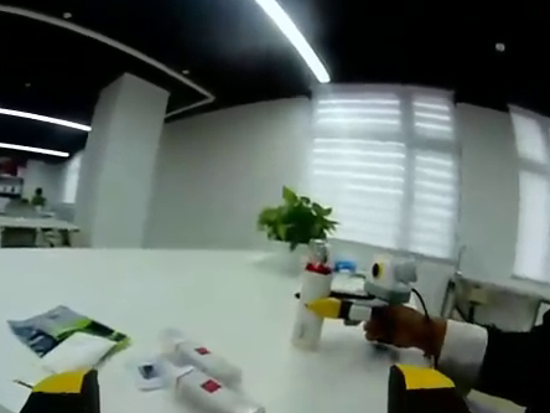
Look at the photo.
Question: quick q: the point at (286,320) under 0.3 metres from the cam?
Answer: no

Question: How far do you reckon the white sachet at (77,351) is from the small card at (151,370)? [meters]
Answer: 0.09 metres

Question: how far away is the white sachet at (77,351) from the camera in this shot
[meters]
Answer: 0.19 metres

